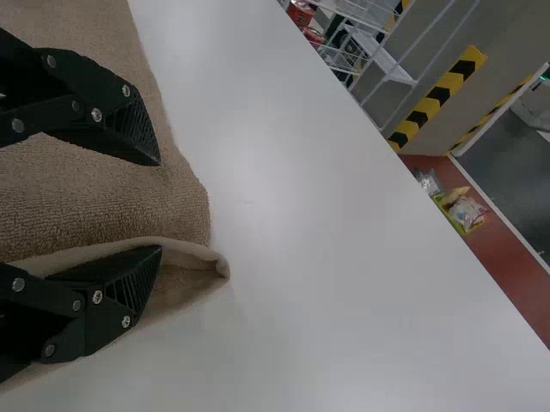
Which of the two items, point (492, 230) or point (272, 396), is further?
point (492, 230)

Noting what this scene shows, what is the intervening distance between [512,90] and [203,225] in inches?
111.67

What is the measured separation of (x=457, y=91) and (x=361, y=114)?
1878 millimetres

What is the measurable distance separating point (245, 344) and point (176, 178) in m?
0.133

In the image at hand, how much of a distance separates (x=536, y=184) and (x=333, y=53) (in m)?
2.920

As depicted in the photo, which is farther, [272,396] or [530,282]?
[530,282]

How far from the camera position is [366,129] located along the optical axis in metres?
0.525

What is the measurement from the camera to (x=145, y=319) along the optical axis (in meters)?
0.210

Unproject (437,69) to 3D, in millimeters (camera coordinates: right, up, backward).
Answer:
(961, 815, -2033)

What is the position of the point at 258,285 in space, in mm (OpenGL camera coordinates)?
(-16, -64, -265)

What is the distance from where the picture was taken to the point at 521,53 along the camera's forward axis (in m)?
2.021

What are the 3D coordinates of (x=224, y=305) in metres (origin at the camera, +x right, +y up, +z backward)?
(-0.039, -0.073, -0.242)

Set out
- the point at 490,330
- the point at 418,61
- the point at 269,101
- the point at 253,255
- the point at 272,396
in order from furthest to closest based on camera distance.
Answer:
the point at 418,61 > the point at 269,101 > the point at 490,330 > the point at 253,255 > the point at 272,396

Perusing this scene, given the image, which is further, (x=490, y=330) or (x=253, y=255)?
(x=490, y=330)

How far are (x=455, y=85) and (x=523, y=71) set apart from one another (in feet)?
2.026

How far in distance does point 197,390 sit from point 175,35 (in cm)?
42.9

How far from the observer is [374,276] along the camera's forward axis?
32.9 centimetres

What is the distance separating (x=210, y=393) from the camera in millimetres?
202

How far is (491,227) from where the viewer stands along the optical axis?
2425 millimetres

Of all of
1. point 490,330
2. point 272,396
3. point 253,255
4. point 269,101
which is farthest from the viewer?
point 269,101

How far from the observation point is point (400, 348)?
28.7 centimetres

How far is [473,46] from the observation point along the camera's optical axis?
187.6 cm

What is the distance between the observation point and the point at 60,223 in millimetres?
201
